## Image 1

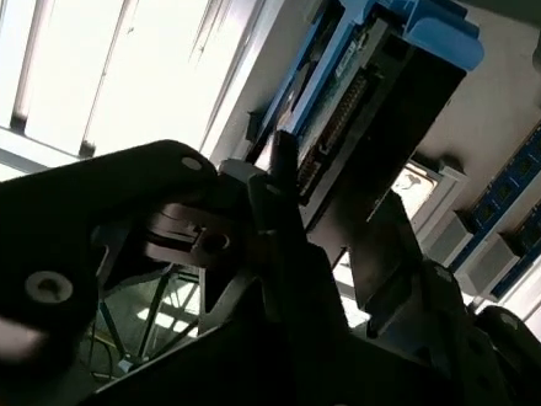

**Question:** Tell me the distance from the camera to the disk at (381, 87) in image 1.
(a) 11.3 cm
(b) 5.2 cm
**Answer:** a

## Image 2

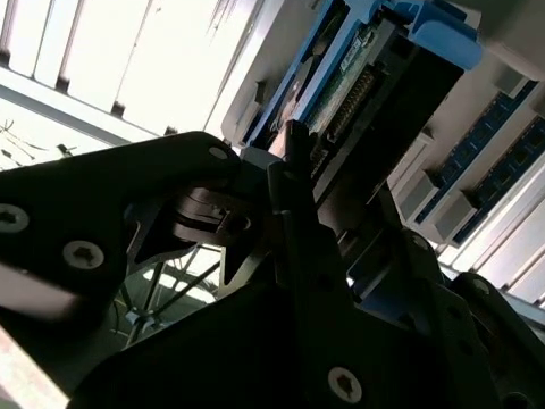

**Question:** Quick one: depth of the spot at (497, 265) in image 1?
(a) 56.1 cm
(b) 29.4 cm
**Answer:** b

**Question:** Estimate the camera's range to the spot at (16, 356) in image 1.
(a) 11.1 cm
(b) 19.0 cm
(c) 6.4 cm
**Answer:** c

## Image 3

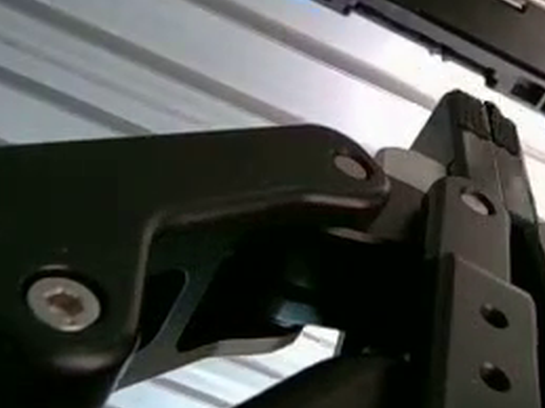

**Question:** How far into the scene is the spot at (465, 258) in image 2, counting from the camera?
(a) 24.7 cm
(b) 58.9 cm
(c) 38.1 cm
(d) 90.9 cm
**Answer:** c

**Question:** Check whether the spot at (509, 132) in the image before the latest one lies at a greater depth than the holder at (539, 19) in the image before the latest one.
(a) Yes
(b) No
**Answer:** a

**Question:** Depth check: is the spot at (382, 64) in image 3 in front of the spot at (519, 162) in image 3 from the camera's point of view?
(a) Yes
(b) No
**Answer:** b

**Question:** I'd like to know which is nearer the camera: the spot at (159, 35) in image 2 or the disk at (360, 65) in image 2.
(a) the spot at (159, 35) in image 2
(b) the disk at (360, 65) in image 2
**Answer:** b

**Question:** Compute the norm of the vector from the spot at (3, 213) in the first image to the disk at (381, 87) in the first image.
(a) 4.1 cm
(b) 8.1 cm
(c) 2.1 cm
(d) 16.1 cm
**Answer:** b

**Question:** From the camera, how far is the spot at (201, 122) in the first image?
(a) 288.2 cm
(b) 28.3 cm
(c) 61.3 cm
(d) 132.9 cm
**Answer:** b

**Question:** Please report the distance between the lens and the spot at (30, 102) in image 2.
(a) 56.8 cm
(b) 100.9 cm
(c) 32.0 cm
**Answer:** c

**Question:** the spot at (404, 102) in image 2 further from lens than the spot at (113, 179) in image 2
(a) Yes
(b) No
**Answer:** a

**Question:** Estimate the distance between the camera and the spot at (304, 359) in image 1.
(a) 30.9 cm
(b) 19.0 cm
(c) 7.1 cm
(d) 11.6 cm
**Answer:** c

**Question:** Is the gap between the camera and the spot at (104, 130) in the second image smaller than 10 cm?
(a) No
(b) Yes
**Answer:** a

